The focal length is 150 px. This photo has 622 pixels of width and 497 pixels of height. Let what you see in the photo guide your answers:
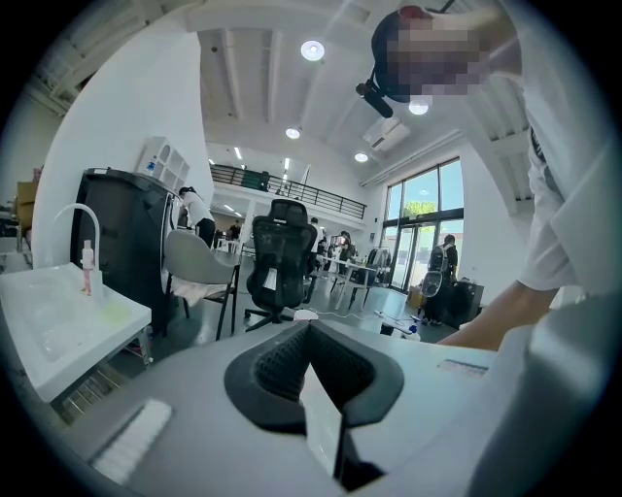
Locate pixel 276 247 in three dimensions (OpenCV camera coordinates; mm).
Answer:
(-252, -5, 1034)

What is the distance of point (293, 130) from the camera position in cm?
432.7

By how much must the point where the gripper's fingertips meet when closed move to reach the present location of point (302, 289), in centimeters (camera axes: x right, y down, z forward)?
(-7.8, 27.9, 101.4)

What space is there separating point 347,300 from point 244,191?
533.6 centimetres

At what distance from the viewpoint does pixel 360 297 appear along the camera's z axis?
3.20 metres

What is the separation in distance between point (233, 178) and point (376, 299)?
6.75 meters

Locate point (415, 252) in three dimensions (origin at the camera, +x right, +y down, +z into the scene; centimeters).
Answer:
(341.5, 16.9, 422.6)

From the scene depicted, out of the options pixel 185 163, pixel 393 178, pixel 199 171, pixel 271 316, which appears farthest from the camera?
pixel 393 178

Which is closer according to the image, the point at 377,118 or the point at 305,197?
the point at 377,118

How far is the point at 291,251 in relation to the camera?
3.383 ft

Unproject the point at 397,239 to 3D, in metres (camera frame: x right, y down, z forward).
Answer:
(3.228, -0.322, 5.072)

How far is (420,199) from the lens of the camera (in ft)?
14.01

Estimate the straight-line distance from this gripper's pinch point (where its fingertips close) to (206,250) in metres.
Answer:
0.81

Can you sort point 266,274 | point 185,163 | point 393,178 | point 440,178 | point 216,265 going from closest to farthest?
point 216,265
point 266,274
point 185,163
point 440,178
point 393,178

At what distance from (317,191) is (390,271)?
15.044ft

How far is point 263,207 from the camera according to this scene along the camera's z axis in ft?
19.49

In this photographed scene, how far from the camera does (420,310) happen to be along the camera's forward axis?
2309mm

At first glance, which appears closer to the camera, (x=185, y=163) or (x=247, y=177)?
(x=185, y=163)

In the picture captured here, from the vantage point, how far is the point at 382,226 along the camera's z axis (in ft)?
19.41

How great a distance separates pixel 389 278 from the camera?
503.7cm

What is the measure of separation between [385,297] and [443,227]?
8.807 feet

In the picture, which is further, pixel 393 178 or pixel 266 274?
pixel 393 178

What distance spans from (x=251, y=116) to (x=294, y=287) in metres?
7.55

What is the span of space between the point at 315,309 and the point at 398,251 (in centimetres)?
432.9

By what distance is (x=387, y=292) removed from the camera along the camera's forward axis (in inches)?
165.19

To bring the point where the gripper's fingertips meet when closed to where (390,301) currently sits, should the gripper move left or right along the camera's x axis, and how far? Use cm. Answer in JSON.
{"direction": "right", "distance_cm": 190.4}

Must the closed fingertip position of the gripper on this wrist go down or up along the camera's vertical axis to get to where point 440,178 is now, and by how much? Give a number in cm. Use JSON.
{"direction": "up", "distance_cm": 226.1}
